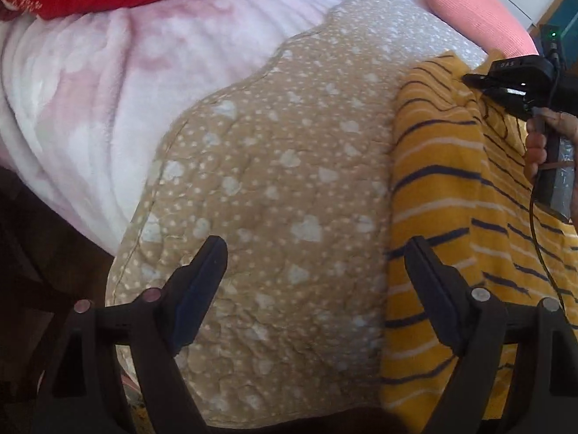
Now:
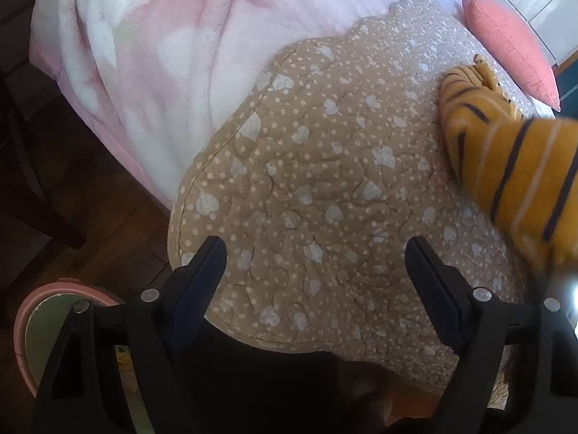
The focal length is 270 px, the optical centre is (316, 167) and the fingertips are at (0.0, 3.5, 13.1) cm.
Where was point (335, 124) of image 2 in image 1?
[237, 207]
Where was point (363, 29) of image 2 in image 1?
[286, 55]
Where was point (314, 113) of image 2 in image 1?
[213, 199]
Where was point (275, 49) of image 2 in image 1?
[168, 125]
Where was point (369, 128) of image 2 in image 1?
[285, 198]
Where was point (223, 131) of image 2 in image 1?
[126, 240]
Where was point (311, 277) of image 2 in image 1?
[259, 359]
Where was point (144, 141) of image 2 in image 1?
[96, 227]
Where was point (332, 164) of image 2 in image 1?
[244, 254]
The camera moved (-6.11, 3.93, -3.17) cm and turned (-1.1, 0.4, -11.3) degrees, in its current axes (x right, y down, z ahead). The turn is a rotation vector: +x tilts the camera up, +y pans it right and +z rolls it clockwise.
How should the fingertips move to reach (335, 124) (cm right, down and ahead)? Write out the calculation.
Same point in image 1: (237, 207)
Lens distortion: small
Without the rotation = (237, 207) rotated by (1.1, -0.4, 11.3) degrees = (229, 185)
Disparity in x = 229 - 335 = -106 px
Pixels from centre = 229 - 316 = -87 px
Depth = (focal length * move right - pixels from centre * move ahead) / disparity = (270 * (-6.11) - (-87) * (-3.17)) / (-106) = (-1649.7 - 275.79) / (-106) = -1925.49 / (-106) = 18.2 cm
Right of the camera = (x - centre x) * depth / focal length = (335 - 316) * 18.2 / 270 = 1.3 cm
Down from the camera = (y - centre y) * depth / focal length = (124 - 167) * 18.2 / 270 = -2.9 cm
From the fingertips = (right, down, depth) - fingertips = (1.3, -2.9, 18.2) - (0.0, 3.5, 13.1) = (1.3, -6.4, 5.1) cm
Between the fingers? no
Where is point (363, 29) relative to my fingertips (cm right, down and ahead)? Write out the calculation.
Same point in image 1: (286, 55)
Lens distortion: too large to triangulate
Depth ~ 27.0 cm
Right of the camera ~ 5.3 cm
Down from the camera ~ -15.4 cm
From the fingertips = (right, down, depth) - fingertips = (5.3, -15.4, 27.0) - (0.0, 3.5, 13.1) = (5.3, -18.9, 13.9) cm
Between the fingers? no
